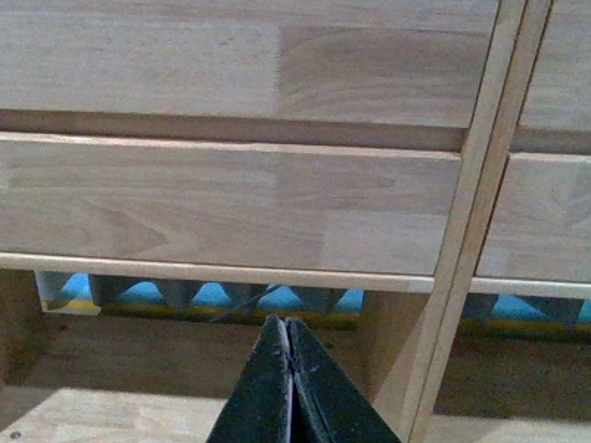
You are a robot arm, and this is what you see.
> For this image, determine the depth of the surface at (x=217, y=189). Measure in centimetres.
Estimated at 52.6 centimetres.
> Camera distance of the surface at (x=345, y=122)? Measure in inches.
That's 19.8 inches.
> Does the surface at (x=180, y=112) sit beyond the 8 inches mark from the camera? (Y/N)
Y
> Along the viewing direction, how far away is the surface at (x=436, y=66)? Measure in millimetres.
471 millimetres.
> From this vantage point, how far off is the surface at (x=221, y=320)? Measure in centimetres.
105.3 centimetres, roughly.
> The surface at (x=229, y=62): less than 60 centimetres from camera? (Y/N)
Y
